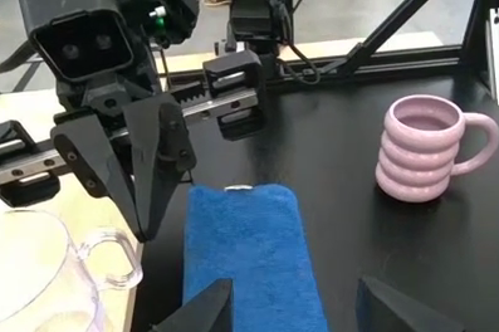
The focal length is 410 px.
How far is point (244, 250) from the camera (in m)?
0.468
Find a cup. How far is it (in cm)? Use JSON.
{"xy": [6, 299], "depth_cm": 18.7}
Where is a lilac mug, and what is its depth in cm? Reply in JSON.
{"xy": [425, 118], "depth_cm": 48.2}
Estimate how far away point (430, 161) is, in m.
0.453
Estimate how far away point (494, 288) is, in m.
0.416
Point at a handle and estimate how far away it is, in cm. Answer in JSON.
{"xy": [480, 121], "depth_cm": 45.8}
